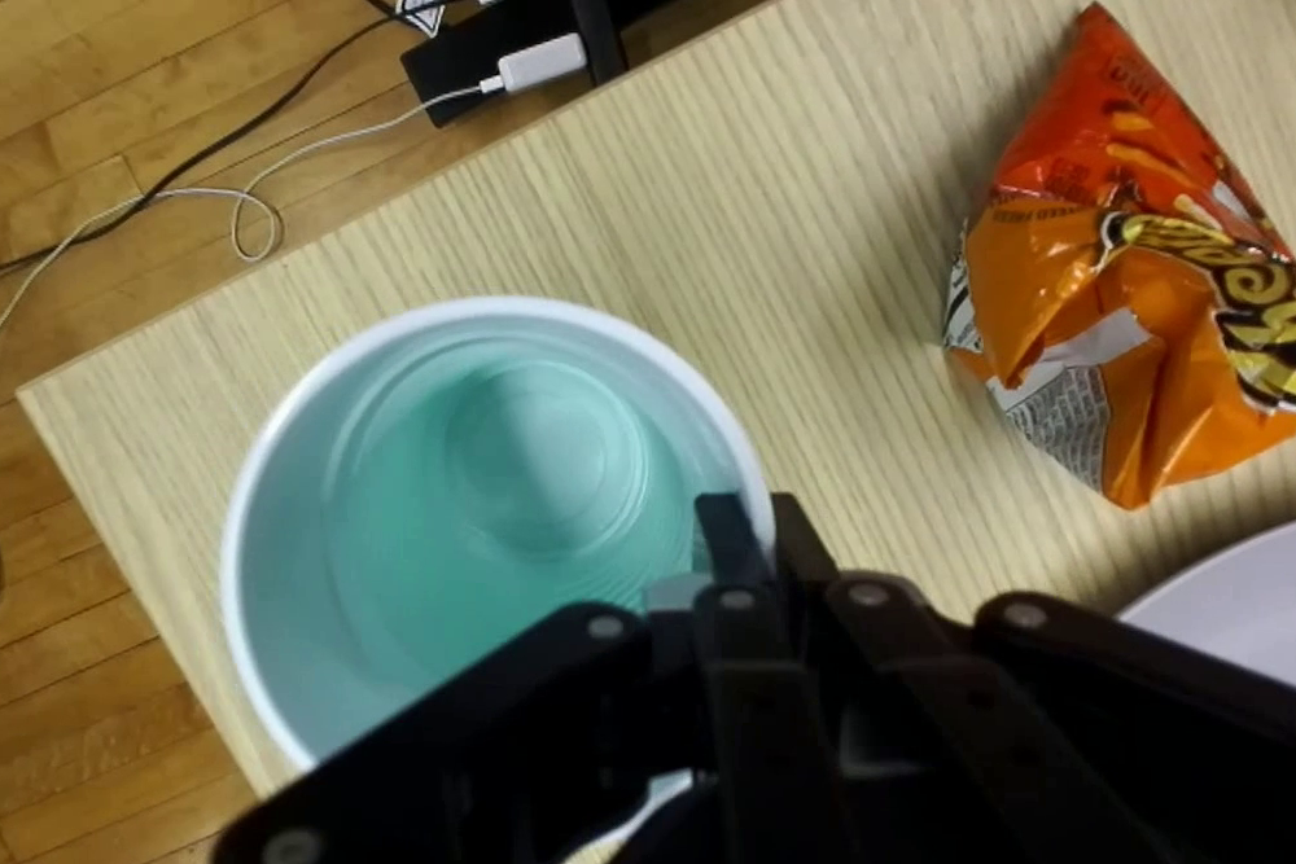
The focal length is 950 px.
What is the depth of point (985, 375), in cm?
25.2
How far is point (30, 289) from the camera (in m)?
0.94
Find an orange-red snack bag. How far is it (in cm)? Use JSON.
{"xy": [1154, 297], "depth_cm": 21.0}
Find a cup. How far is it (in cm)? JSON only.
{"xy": [360, 518], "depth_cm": 19.3}
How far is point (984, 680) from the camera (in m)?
0.10
